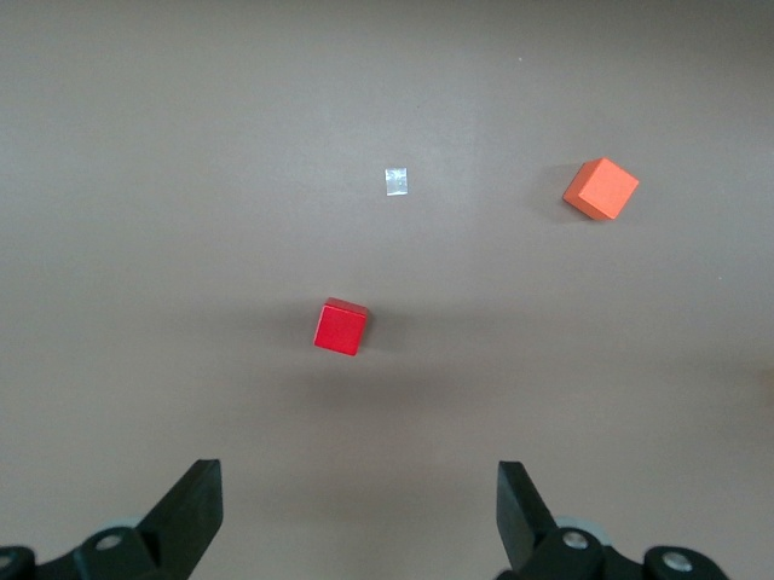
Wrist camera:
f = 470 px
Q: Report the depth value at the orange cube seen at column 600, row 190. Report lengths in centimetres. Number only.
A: 50.5
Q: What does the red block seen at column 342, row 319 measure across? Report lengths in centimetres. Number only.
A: 4.8
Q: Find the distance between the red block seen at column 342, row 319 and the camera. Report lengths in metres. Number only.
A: 0.518
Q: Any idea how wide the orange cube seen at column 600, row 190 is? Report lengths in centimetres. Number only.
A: 6.1
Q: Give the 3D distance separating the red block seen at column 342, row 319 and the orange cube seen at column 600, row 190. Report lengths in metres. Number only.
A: 0.313
